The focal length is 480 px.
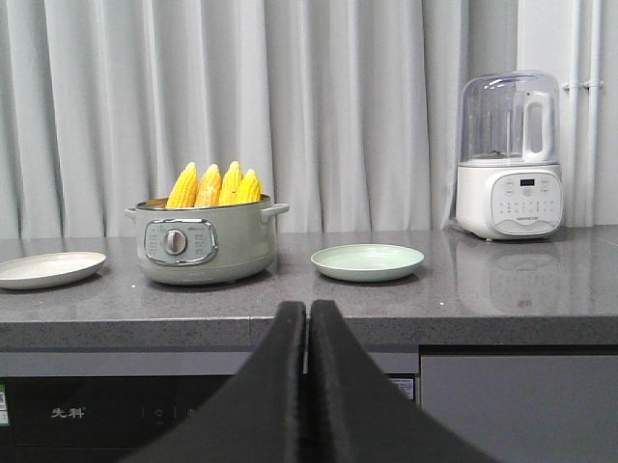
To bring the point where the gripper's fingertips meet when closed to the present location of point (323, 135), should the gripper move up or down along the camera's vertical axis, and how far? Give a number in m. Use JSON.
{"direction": "up", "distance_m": 0.240}

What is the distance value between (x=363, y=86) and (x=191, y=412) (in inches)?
33.80

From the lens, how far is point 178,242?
74.6 cm

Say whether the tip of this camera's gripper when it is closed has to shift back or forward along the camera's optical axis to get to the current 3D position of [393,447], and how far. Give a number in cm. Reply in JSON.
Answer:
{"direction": "back", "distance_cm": 5.8}

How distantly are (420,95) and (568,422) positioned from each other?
80.4cm

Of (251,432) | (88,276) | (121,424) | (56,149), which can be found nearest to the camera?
(251,432)

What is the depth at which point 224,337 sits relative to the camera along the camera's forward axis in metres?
0.654

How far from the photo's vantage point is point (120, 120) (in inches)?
49.85

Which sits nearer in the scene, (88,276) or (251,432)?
(251,432)

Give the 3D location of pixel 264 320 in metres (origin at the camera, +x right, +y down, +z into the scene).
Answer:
(-0.060, 0.140, 0.647)

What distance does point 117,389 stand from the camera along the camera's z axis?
693 mm

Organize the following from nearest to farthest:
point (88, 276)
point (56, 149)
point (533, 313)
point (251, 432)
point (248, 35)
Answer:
point (251, 432) → point (533, 313) → point (88, 276) → point (248, 35) → point (56, 149)

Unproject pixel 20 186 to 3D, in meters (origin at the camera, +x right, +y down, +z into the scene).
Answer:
(-0.795, -0.083, 1.343)

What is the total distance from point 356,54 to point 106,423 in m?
0.942

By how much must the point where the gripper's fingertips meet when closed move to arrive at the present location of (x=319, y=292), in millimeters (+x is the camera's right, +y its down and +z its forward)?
(16, 87, 622)

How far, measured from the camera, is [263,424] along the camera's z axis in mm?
67

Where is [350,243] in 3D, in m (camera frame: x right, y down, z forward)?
(0.095, 0.062, 1.113)

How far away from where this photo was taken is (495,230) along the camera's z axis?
103.5 centimetres

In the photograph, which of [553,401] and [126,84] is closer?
[553,401]

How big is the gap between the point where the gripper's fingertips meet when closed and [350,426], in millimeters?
53

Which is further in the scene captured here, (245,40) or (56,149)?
(56,149)

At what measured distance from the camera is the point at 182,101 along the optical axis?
4.121 ft

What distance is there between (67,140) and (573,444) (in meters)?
1.282

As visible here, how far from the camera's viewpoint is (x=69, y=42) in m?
1.254

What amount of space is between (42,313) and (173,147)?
65.3 cm

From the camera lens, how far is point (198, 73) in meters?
1.229

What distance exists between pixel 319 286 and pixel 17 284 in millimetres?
495
